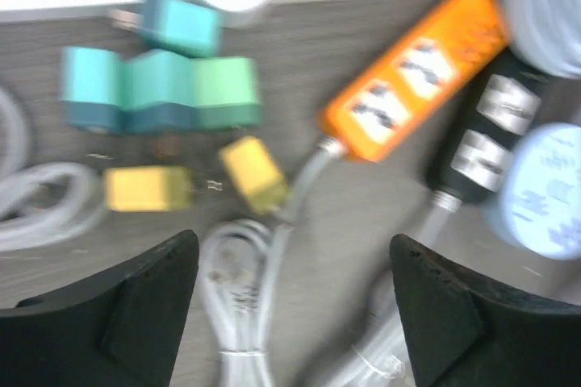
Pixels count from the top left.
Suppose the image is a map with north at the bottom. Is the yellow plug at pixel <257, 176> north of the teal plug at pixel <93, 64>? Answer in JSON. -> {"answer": "yes"}
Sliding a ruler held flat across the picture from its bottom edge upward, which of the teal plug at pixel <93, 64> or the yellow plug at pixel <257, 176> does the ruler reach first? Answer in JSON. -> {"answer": "the yellow plug"}
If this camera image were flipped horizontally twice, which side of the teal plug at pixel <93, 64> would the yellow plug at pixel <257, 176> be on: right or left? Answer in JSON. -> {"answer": "right"}
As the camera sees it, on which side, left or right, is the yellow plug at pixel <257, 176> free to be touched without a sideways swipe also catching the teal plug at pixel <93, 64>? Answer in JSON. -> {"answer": "right"}
